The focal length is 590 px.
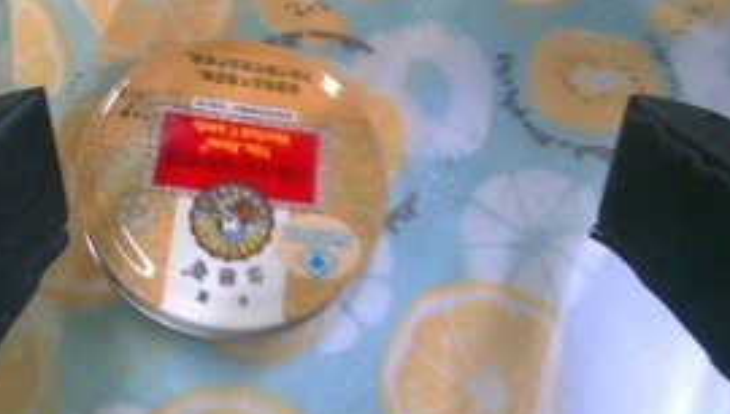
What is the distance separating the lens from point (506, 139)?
18.3 cm

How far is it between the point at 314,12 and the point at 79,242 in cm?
9.7

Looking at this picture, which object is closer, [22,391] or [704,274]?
[704,274]

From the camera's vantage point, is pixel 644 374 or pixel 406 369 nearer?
pixel 406 369

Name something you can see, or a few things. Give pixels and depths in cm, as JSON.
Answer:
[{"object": "round candy tin", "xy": [236, 182], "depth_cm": 12.8}]

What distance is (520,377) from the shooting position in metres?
0.155

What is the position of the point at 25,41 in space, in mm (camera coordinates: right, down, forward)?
(-91, -44, 145)

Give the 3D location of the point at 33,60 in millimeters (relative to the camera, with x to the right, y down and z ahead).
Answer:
(-88, -39, 144)

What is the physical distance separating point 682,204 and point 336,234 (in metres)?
0.069

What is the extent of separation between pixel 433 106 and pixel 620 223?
0.092 m

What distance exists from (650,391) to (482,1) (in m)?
0.127

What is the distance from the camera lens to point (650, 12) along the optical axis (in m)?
0.211

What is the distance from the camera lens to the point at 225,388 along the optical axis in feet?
0.443

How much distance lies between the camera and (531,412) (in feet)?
0.495

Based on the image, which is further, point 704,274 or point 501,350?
point 501,350

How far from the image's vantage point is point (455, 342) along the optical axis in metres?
0.156

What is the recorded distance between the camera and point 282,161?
5.24 inches

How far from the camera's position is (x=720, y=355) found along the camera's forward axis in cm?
8.0
